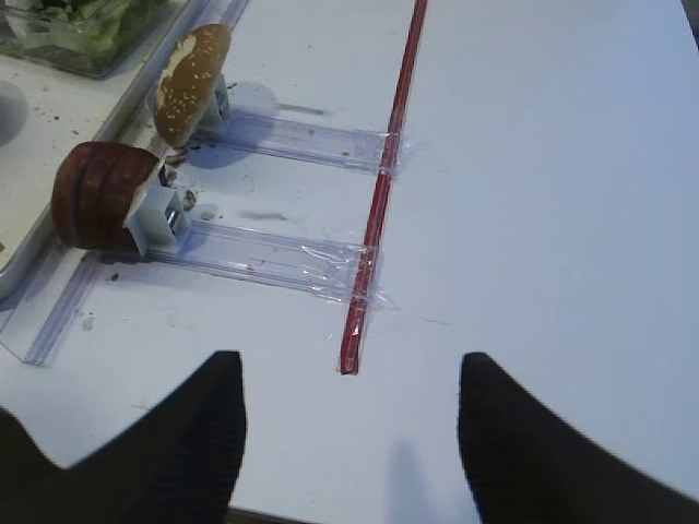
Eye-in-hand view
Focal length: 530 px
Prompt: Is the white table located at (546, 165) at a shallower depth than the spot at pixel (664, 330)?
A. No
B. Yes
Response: A. No

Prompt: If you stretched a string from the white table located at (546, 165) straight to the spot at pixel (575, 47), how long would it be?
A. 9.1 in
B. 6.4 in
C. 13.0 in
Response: B. 6.4 in

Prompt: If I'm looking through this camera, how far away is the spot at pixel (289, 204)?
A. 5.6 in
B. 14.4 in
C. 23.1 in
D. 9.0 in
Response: B. 14.4 in

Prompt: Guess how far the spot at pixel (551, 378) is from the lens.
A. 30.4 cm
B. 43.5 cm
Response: A. 30.4 cm

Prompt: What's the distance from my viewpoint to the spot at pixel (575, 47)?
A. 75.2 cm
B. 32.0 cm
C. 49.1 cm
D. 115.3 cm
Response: C. 49.1 cm

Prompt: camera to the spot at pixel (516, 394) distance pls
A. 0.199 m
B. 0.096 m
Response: B. 0.096 m

